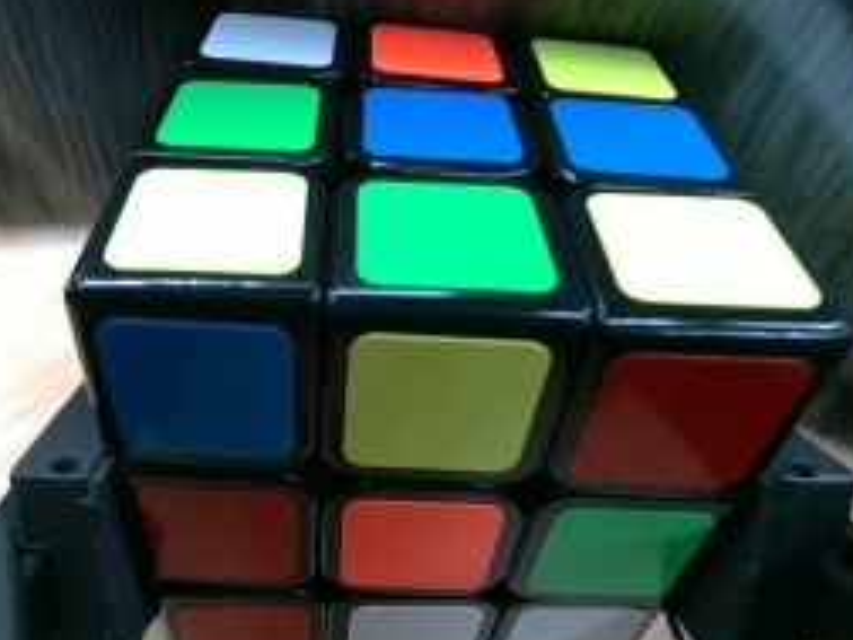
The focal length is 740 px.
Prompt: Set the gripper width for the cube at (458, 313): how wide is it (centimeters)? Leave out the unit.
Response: 2.2

